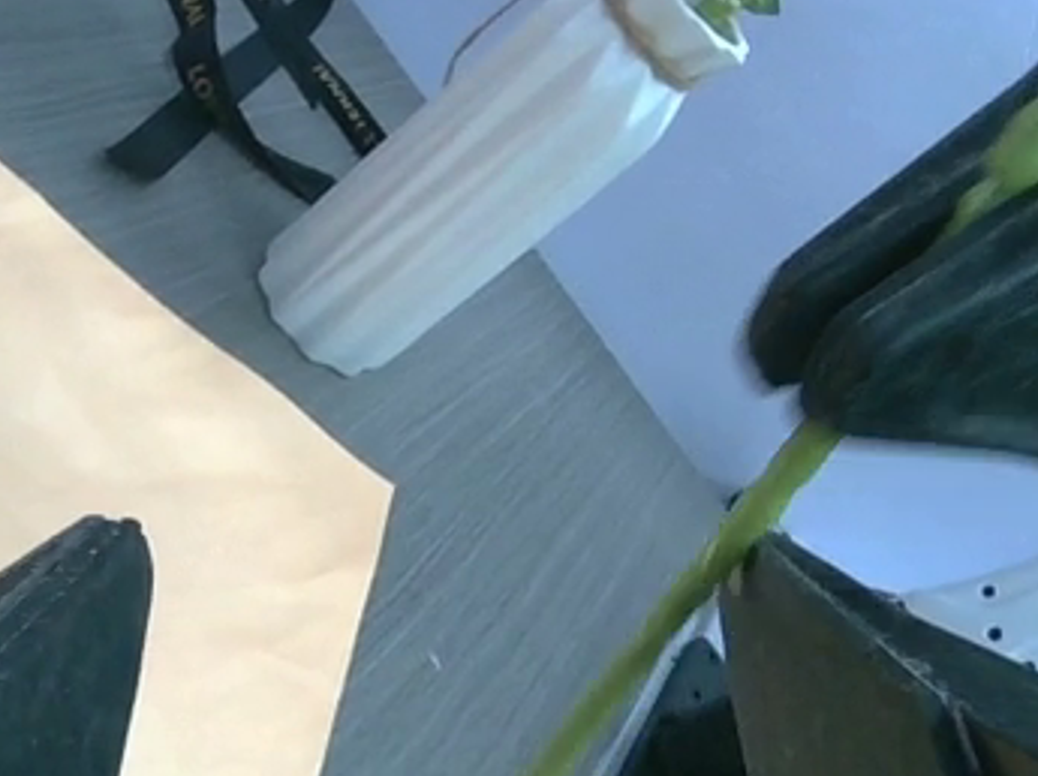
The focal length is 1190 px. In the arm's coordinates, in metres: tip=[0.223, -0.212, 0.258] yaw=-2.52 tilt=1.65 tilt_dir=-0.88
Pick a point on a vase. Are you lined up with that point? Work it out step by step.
Vase: pixel (570, 97)
Where the gripper would land, going straight down: (430, 541)
Gap right in the picture ≈ 0.123 m
Gap up in the picture ≈ 0.329 m
Picture right, in the arm's axes = (cos(yaw), sin(yaw)) = (cos(-2.52), sin(-2.52)) = (-0.813, -0.582)
Picture up, in the arm's axes = (-sin(yaw), cos(yaw)) = (0.582, -0.813)
Move = gap right · picture right + gap up · picture up = 0.123 · (-0.813, -0.582) + 0.329 · (0.582, -0.813) = (0.091, -0.339) m
New position = tip + move = (0.223, -0.212) + (0.091, -0.339) = (0.314, -0.551) m
Length of the move = √(0.091² + (-0.339)²) = 0.351 m
Lined up (within 0.02 m)? 0.351 ≥ 0.02, so no
